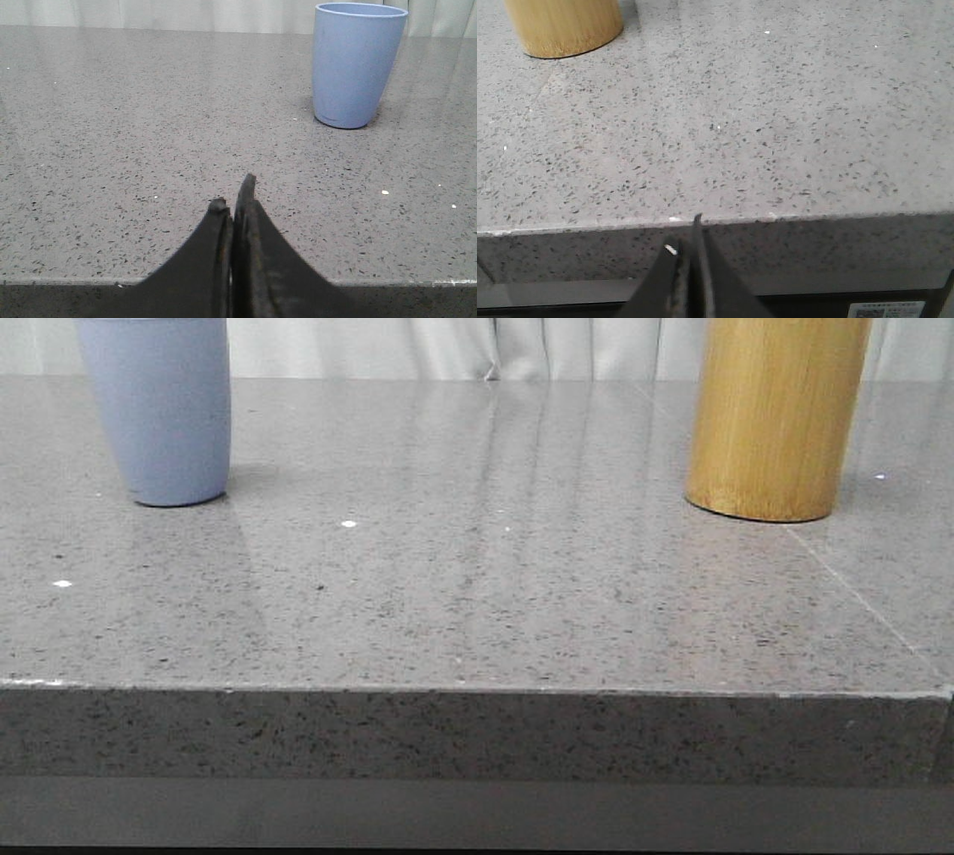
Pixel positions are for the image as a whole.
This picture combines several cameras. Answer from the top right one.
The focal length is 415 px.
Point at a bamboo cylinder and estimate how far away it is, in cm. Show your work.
Position in the image: (556, 2)
Edges: (507, 8), (620, 8)
Span in the image = 620 - 507 = 113 px
True span: about 8.0 cm
Distance = focal length * true span / span in the image = 415 * 8.0 / 113 = 29.4 cm
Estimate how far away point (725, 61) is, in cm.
26.5
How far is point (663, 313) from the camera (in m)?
0.076
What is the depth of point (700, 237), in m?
0.110
